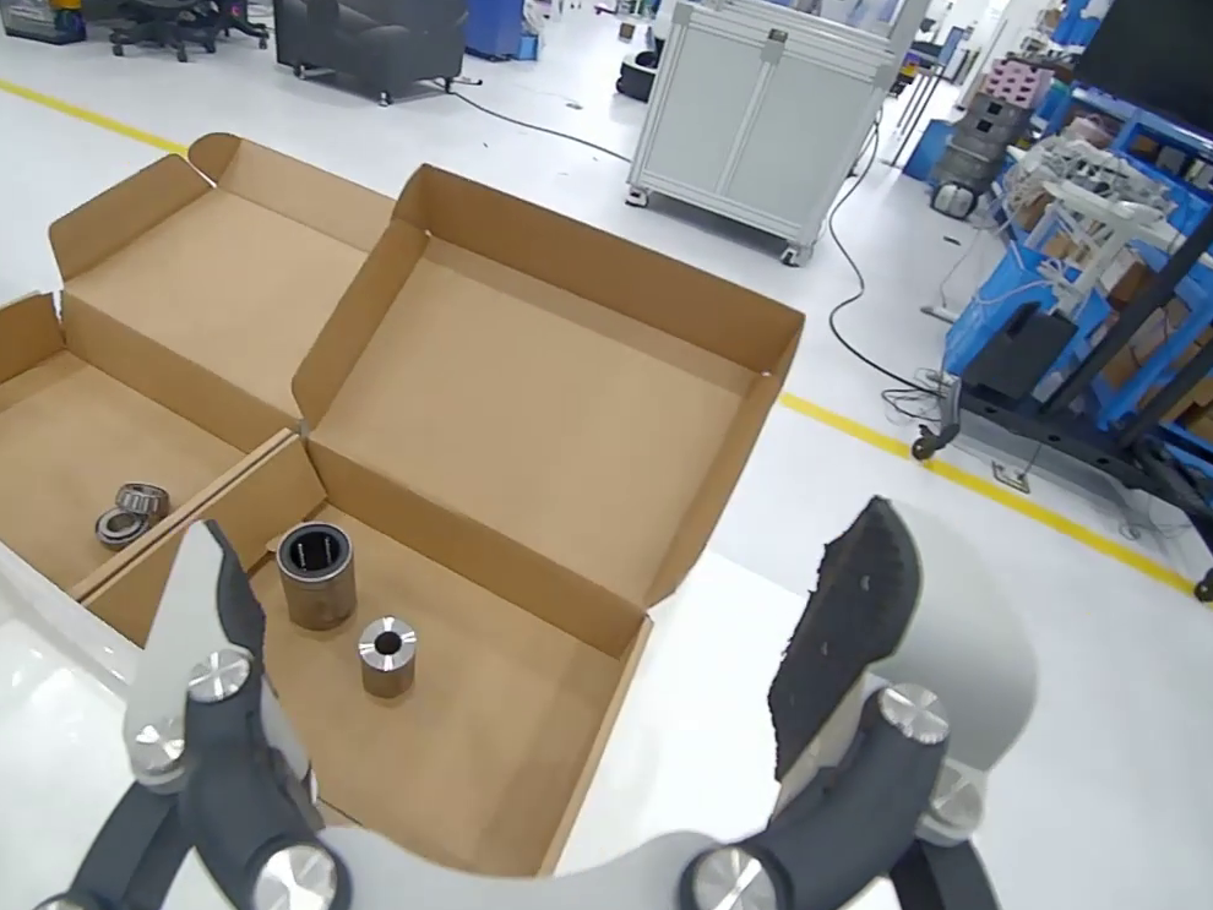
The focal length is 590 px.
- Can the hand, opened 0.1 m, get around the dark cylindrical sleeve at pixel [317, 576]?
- yes
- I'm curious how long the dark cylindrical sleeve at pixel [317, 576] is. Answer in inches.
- 3.2 in
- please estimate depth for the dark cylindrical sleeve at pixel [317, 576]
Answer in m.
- 0.388 m
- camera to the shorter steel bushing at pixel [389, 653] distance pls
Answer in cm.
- 40.2 cm
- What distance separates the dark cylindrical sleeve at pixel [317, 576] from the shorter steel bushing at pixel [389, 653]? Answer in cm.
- 7.1 cm
